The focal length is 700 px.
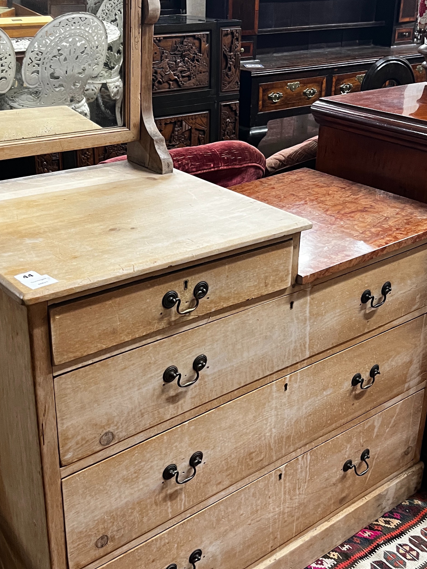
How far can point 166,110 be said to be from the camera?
12.1ft

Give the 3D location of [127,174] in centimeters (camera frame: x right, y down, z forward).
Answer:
(-21, -26, 166)

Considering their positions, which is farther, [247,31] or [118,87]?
[247,31]

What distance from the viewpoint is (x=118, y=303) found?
1.18m

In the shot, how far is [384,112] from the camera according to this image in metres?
1.98

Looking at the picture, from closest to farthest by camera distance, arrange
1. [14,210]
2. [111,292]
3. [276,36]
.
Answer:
[111,292]
[14,210]
[276,36]

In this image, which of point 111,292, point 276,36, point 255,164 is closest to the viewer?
point 111,292

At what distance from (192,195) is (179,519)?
0.70m

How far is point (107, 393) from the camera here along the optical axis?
1.24m

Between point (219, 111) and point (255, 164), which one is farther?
point (219, 111)

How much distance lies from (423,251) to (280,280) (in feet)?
1.64

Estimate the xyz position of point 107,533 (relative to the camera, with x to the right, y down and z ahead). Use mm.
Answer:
(-205, 481, 1357)

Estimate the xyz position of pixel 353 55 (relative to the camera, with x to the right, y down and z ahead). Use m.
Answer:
(0.92, -1.51, 4.60)

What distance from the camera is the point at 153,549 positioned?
1.46m

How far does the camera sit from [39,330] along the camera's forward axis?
111cm

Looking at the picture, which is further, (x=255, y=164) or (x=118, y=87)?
(x=255, y=164)

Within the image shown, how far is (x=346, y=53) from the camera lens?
4.71 meters

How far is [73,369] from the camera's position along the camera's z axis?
118cm

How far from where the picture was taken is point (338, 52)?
4.72 metres

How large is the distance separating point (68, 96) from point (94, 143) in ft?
0.40

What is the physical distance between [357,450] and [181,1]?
295 centimetres

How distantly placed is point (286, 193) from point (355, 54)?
3076 mm

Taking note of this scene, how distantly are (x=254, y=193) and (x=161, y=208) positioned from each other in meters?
0.52
